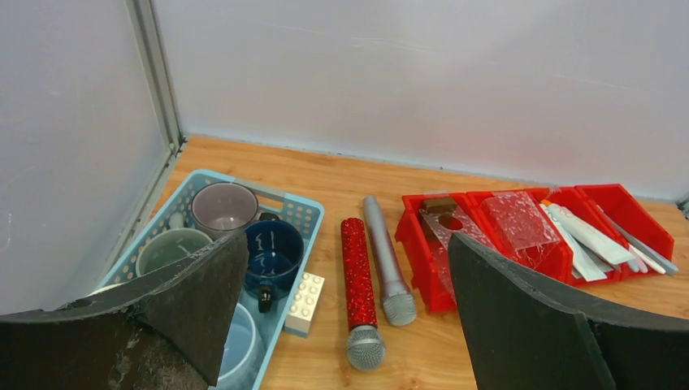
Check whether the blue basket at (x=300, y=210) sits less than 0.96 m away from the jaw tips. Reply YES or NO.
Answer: YES.
